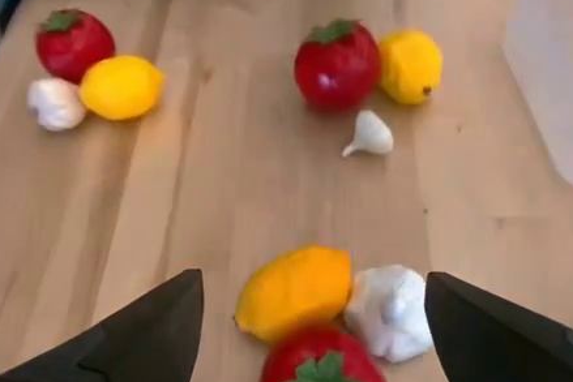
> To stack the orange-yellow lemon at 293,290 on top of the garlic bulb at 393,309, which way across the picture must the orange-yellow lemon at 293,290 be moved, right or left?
Right
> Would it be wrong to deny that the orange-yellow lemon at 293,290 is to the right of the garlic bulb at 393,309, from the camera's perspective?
No
